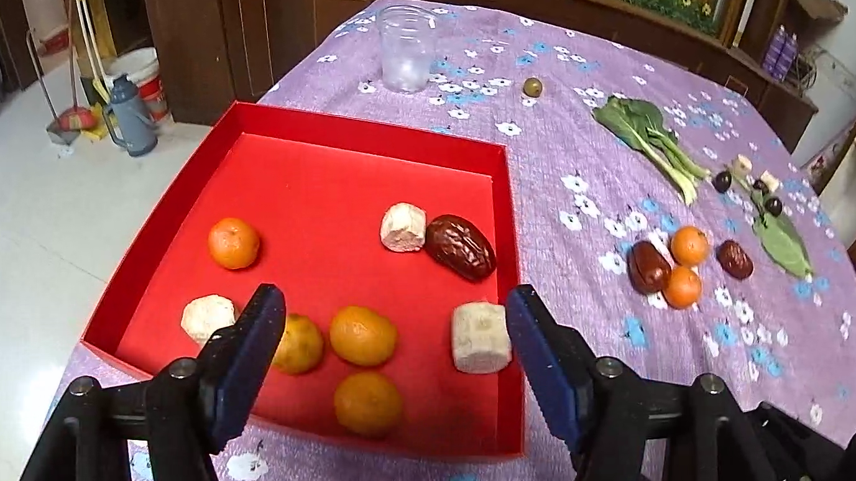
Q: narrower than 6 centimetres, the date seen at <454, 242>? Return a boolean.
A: true
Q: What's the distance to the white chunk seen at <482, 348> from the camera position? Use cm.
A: 18.1 centimetres
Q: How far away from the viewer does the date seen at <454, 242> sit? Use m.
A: 0.239 metres
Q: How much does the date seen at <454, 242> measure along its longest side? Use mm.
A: 51 millimetres
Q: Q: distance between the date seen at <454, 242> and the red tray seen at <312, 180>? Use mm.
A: 125 millimetres
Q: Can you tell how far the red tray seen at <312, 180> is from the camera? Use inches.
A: 11.7 inches
